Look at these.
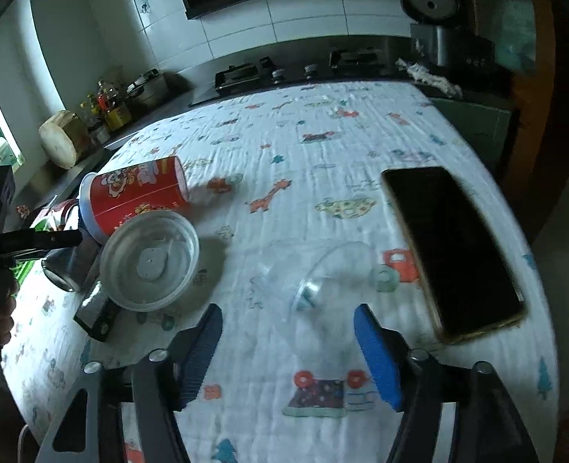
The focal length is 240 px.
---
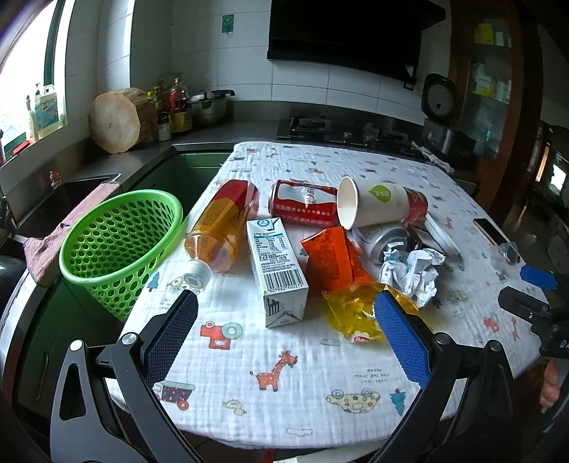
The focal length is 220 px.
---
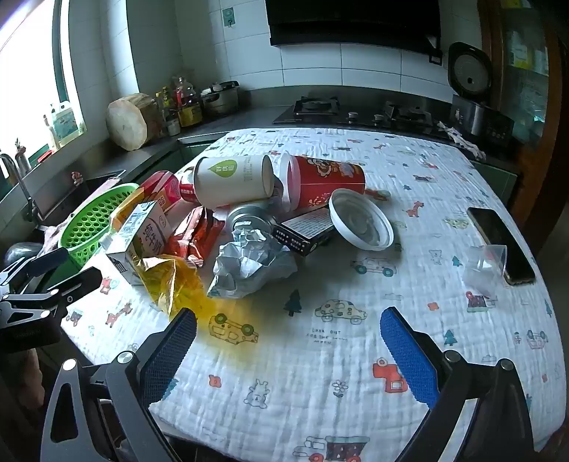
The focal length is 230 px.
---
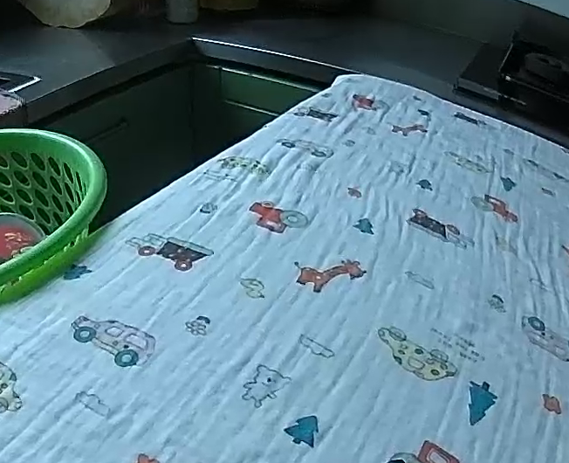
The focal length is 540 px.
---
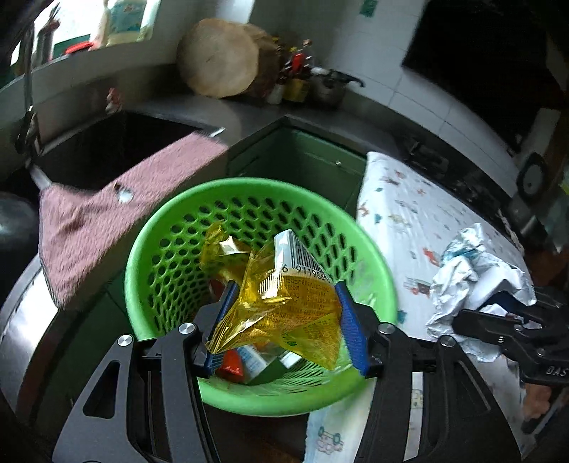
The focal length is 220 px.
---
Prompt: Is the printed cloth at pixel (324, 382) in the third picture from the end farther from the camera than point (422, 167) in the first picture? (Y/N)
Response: N.

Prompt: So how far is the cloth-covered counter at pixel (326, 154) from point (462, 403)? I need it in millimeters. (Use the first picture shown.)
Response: 263

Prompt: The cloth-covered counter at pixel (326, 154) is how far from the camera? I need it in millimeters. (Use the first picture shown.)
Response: 268

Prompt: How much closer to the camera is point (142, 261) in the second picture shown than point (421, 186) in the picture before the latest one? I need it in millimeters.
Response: 217

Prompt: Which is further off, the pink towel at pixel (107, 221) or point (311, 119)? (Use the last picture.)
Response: point (311, 119)

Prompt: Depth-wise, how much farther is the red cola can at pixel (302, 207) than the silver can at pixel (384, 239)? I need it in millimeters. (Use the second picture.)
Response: 58

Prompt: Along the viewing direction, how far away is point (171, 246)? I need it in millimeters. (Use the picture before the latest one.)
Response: 364

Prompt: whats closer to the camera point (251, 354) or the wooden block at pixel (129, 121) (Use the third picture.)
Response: point (251, 354)

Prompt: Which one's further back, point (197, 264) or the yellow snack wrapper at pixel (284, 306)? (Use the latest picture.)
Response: point (197, 264)

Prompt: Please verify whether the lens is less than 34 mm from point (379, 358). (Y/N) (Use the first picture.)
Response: N.

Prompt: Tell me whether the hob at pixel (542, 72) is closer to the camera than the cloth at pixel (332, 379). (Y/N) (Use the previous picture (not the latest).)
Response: N.

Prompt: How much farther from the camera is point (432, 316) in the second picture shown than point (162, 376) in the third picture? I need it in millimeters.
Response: 156

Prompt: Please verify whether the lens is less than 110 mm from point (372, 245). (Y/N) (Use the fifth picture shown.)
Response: N.

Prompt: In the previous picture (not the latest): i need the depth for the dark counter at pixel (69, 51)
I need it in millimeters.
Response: 819

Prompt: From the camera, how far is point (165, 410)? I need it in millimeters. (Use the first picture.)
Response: 45

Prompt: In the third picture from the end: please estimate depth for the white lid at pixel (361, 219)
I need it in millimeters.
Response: 283

